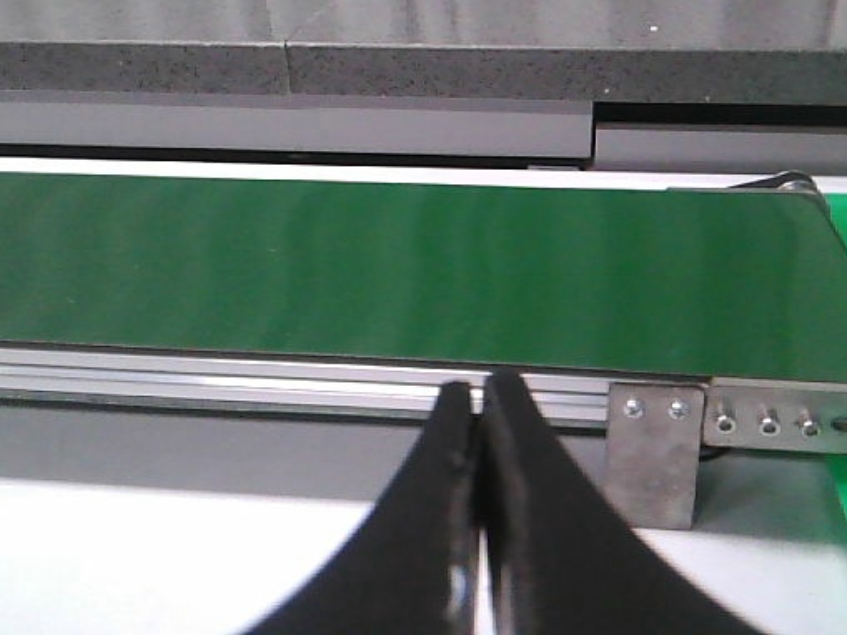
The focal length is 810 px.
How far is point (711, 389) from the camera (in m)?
0.28
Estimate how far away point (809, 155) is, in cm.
57.4
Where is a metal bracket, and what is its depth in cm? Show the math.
Position in the image: (654, 419)
Endpoints: (608, 454), (698, 458)
Apparent size = sqrt((698 - 608)**2 + (458 - 454)**2) = 90 px
True size ~ 3.2 cm
Distance from the camera = focal length * true size / apparent size = 810 * 3.2 / 90 = 28.8 cm
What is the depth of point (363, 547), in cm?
7.4
